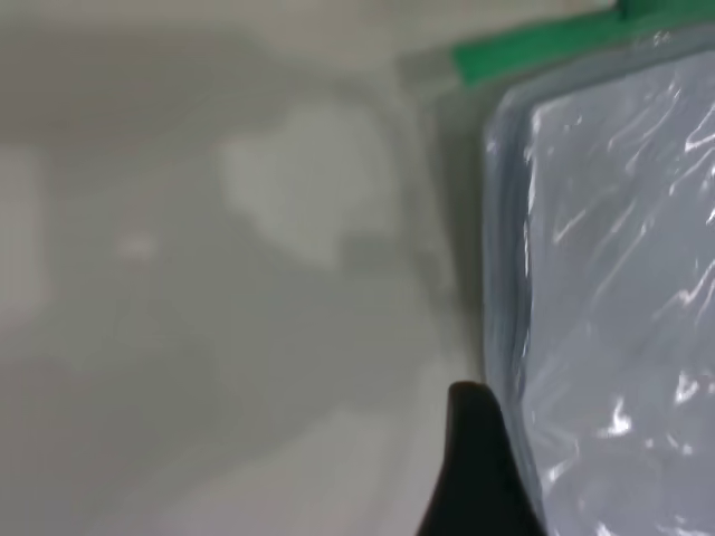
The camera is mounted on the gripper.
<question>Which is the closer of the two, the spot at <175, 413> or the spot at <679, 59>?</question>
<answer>The spot at <175, 413>.</answer>
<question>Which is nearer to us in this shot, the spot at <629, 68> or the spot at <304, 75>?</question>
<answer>The spot at <304, 75>.</answer>
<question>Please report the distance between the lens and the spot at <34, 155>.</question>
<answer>~19.2 cm.</answer>
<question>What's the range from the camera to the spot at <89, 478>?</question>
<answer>~20.6 cm.</answer>
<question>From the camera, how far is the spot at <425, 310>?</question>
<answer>~23.9 cm.</answer>
